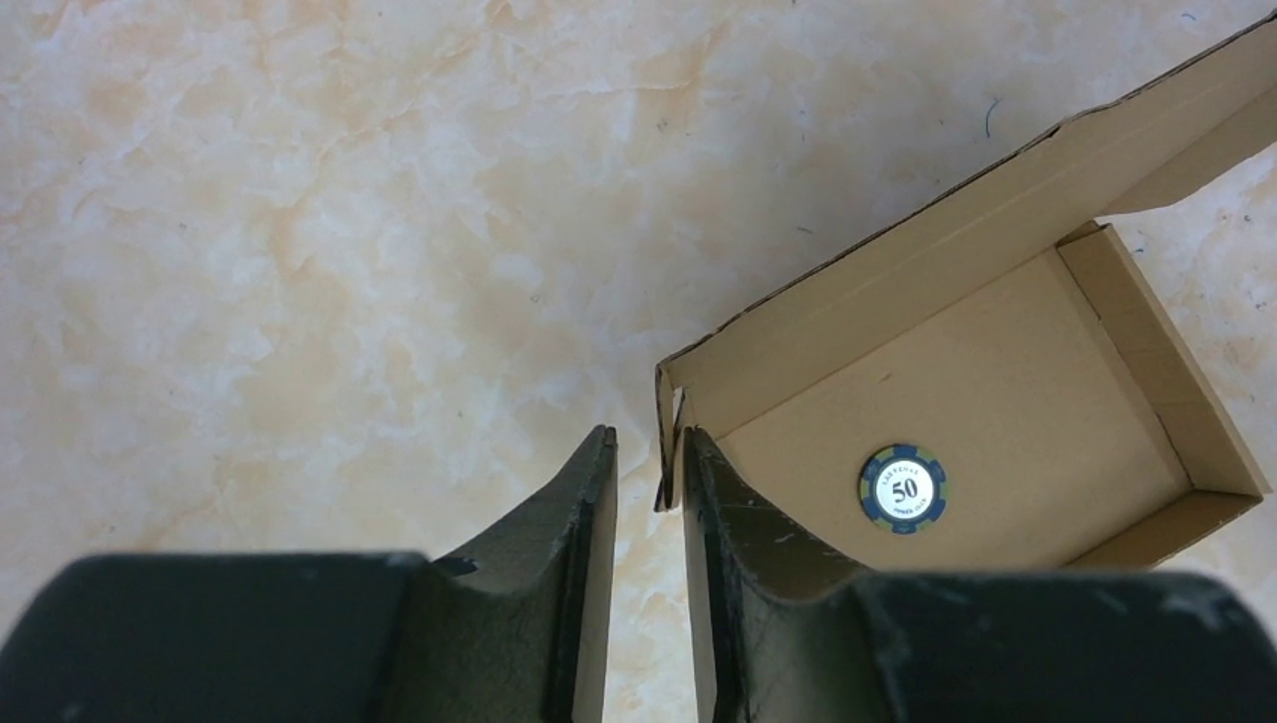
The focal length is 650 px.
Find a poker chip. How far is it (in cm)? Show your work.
Position in the image: (902, 475)
Edges: (902, 445), (902, 533)
Size in pixels = 533 - 445 = 88 px
Physical size ≈ 4.0 cm
Distance from the camera = focal length × physical size / size in pixels = 650 × 4.0 / 88 = 29.5 cm
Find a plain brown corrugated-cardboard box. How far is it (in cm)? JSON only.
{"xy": [978, 342], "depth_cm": 29.9}
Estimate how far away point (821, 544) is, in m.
0.082
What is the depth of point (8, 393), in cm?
30.1
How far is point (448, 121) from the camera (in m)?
0.306
